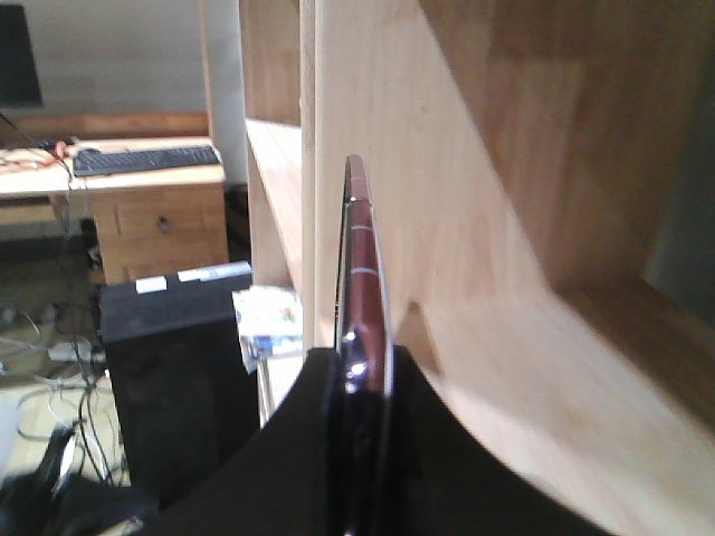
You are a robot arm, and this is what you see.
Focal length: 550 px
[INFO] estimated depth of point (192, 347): 4.3ft
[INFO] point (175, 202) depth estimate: 5.7ft
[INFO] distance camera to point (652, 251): 1.6ft
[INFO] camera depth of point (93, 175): 5.5ft
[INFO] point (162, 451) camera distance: 4.6ft
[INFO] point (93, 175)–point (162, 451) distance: 2.8ft
